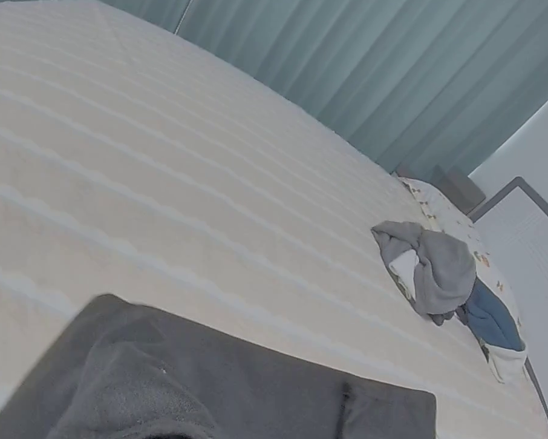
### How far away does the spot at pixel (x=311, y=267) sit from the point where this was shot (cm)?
42.0 cm

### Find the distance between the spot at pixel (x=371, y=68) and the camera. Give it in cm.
150.2 cm

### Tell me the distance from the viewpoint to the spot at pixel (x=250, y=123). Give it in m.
0.721 m

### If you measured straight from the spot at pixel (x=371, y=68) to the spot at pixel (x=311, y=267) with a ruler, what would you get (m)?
1.405 m

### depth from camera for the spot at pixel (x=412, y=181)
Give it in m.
1.497 m

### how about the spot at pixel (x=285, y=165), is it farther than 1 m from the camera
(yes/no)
no

